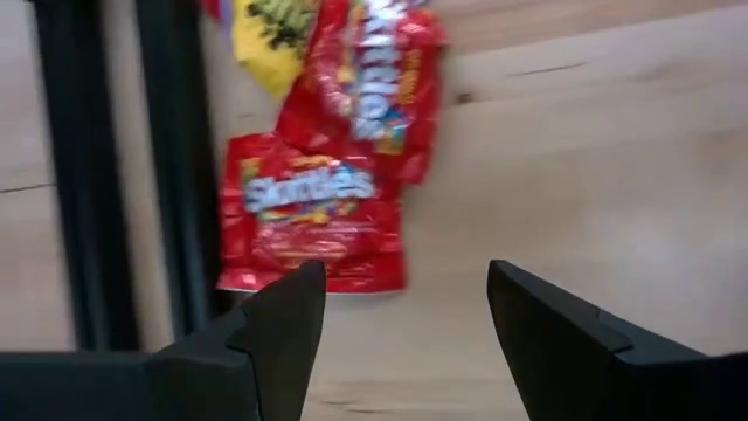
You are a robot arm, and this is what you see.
If the gripper moves left in the camera's view, relative to the yellow packet at (275, 34) is it heading toward it or away from it?
Toward it
If fog creeps into the image from the top edge, which of the yellow packet at (275, 34) or the red candy packet at (311, 222) is swallowed first?
The yellow packet
